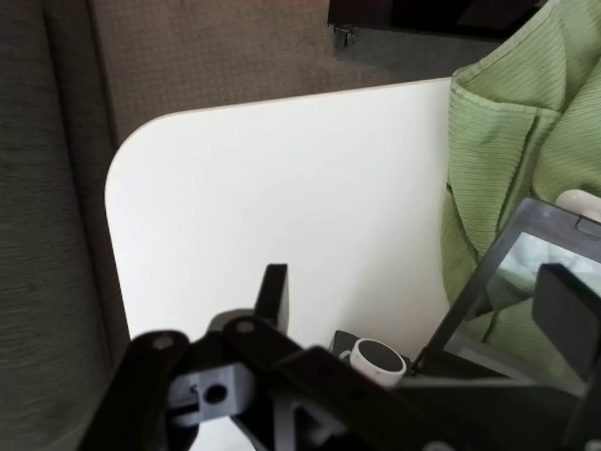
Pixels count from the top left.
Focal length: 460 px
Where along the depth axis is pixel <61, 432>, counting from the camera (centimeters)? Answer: The depth of pixel <61, 432> is 84.9 centimeters.
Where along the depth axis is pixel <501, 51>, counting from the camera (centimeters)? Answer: The depth of pixel <501, 51> is 34.4 centimeters.
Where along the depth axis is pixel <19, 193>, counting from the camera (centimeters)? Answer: The depth of pixel <19, 193> is 80.9 centimeters.
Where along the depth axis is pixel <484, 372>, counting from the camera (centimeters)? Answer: The depth of pixel <484, 372> is 37.6 centimeters.
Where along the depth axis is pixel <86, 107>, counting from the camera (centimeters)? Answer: The depth of pixel <86, 107> is 102.0 centimeters.
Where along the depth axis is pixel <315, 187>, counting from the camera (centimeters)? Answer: The depth of pixel <315, 187> is 39.6 centimeters.
